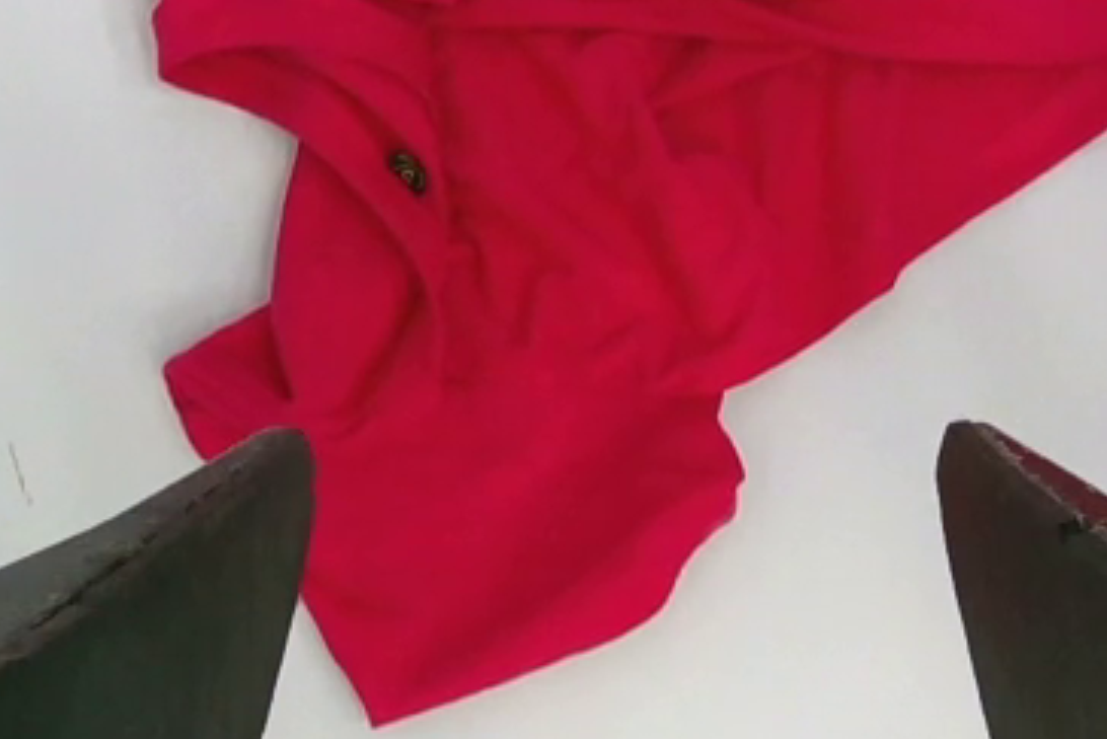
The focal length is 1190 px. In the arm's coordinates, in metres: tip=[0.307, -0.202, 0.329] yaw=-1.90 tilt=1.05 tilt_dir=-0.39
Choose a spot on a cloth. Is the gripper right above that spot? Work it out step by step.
Cloth: pixel (643, 41)
Spot straight below the gripper: (546, 491)
Offset right in the picture ≈ 0.037 m
Offset up in the picture ≈ 0.176 m
Picture right, in the arm's axes = (cos(yaw), sin(yaw)) = (cos(-1.90), sin(-1.90)) = (-0.323, -0.946)
Picture up, in the arm's axes = (-sin(yaw), cos(yaw)) = (0.946, -0.323)
Move = offset right × picture right + offset up × picture up = 0.037 × (-0.323, -0.946) + 0.176 × (0.946, -0.323) = (0.155, -0.092) m
Goal = tip + move = (0.307, -0.202) + (0.155, -0.092) = (0.462, -0.294) m
Distance to move = √(0.155² + (-0.092)²) = 0.180 m
Lined up (within 0.02 m)? 0.180 ≥ 0.02, so no
